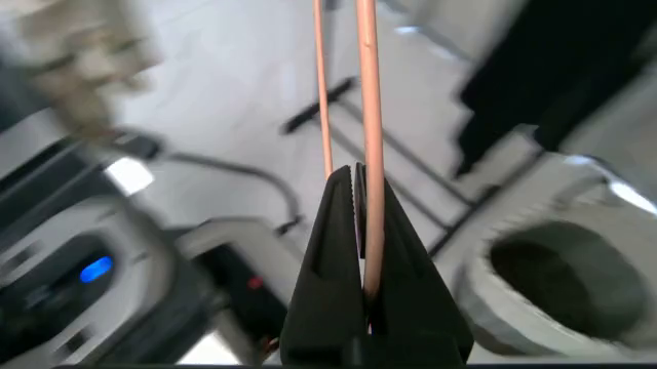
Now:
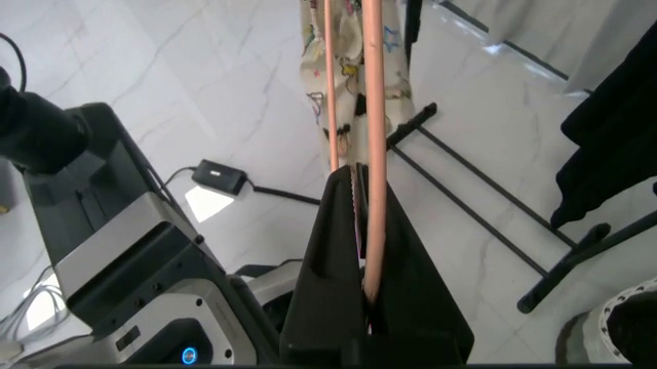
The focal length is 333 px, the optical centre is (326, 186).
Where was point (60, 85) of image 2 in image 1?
out of view
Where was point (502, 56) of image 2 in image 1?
[411, 38]
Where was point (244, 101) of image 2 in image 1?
[158, 65]
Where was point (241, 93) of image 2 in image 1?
[154, 57]
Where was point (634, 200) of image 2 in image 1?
[512, 165]
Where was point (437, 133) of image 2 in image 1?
[355, 105]
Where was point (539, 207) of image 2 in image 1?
[441, 171]
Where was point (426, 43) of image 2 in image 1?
[346, 20]
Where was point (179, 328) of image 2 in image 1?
[86, 241]
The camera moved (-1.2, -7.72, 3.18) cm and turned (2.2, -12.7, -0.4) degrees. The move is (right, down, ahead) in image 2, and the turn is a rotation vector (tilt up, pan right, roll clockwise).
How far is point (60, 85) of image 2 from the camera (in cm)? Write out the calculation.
Same point in image 1: out of view, so can't triangulate
Depth by eye ≈ 177.6 cm
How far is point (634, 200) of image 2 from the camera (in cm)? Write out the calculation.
Same point in image 1: (512, 165)
Lens distortion: small
Without the rotation = (512, 165) rotated by (-2.2, 12.7, 0.4) degrees = (624, 177)
Parallax in y = 177 - 200 = -23 px
Pixels from centre = 177 - 186 = -9 px
Depth = (focal length × move down - pixels from centre × move ahead) / parallax = (333 × (-7.72) - (-9) × 3.18) / (-23) = (-2570.76 - (-28.62)) / (-23) = -2542.14 / (-23) = 110.5 cm
